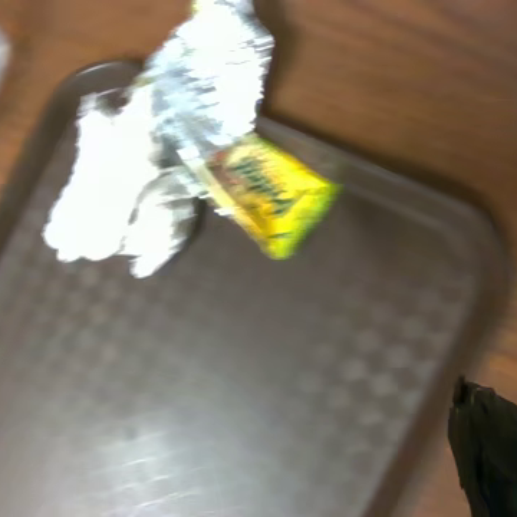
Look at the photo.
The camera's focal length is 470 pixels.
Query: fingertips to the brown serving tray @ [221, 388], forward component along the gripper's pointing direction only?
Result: 14.7 cm
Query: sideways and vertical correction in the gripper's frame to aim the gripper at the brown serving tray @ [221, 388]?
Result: right: 0.6 cm, down: 11.5 cm
